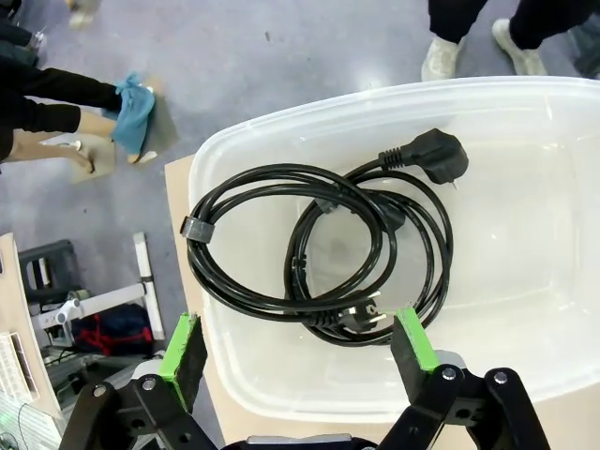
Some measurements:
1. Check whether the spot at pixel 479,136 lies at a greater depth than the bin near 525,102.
Yes
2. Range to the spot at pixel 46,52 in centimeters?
170.2 cm
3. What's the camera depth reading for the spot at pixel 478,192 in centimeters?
26.9 cm
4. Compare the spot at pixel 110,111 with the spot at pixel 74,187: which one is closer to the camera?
The spot at pixel 110,111
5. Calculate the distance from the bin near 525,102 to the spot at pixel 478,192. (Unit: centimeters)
10.2 cm
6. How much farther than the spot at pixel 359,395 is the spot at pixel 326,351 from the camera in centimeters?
6.4 cm
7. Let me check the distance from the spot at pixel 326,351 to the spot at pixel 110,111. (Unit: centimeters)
143.5 cm
